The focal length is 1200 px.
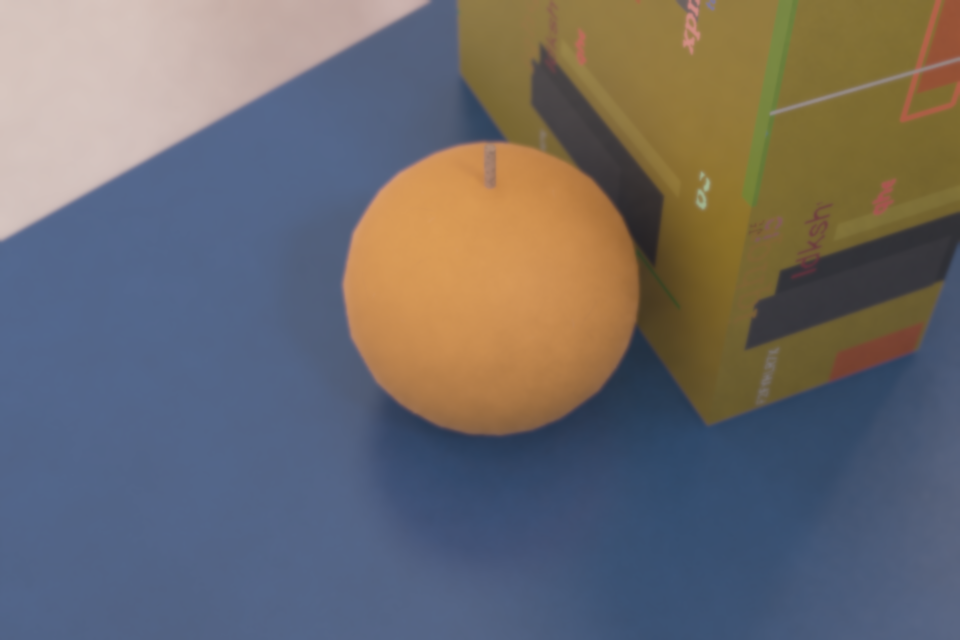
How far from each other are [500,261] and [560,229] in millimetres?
15

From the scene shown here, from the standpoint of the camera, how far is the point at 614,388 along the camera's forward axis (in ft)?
0.980

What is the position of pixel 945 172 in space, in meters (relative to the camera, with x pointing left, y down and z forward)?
(-0.099, -0.031, 0.256)

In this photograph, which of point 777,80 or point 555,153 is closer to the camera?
point 777,80

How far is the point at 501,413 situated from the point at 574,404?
19 mm

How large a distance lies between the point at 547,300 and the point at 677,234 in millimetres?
43

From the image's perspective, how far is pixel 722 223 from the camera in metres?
0.251

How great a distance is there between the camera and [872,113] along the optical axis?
0.765ft

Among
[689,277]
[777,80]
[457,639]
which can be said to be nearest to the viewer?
[777,80]

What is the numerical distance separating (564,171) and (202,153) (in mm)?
143

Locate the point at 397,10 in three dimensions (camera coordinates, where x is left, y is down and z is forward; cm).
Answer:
(4.1, -15.3, 59.4)

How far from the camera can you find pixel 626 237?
0.269m

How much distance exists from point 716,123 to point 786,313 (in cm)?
5.2

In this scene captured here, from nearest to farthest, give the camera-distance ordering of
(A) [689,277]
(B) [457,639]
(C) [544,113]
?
(B) [457,639] < (A) [689,277] < (C) [544,113]

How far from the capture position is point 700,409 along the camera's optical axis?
11.43 inches

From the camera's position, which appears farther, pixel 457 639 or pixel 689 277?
pixel 689 277

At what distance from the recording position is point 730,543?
26.8 cm

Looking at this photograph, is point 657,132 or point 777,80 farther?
point 657,132

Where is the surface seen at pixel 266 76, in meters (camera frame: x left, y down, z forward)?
(0.098, -0.112, 0.553)

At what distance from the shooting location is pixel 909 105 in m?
0.236

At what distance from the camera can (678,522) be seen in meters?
0.272

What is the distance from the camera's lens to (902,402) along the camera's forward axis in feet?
0.966

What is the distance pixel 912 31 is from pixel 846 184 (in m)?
0.035
